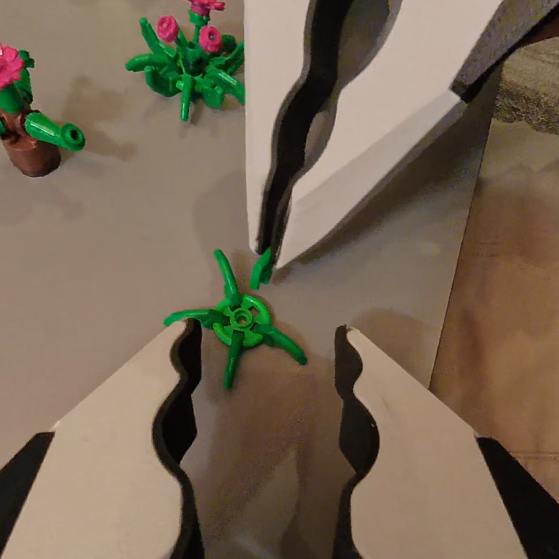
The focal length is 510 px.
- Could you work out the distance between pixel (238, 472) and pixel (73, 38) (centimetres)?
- about 17 centimetres
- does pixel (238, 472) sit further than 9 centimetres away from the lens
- yes
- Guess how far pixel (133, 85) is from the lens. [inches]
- about 8 inches
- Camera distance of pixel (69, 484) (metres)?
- about 0.08 metres
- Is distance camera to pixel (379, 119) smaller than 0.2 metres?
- yes
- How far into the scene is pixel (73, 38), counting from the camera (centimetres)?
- about 21 centimetres
